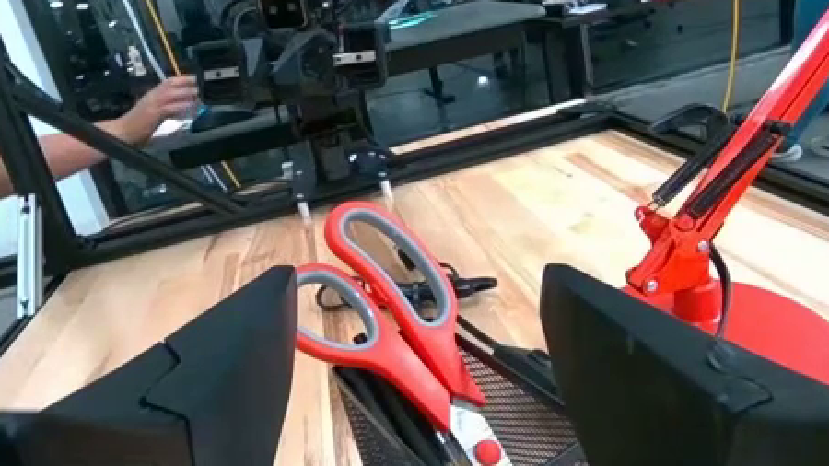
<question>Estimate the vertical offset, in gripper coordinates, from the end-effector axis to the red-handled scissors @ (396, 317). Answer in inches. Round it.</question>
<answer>down by 3 in</answer>
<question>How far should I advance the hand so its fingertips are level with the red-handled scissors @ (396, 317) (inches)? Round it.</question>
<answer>approx. 5 in</answer>
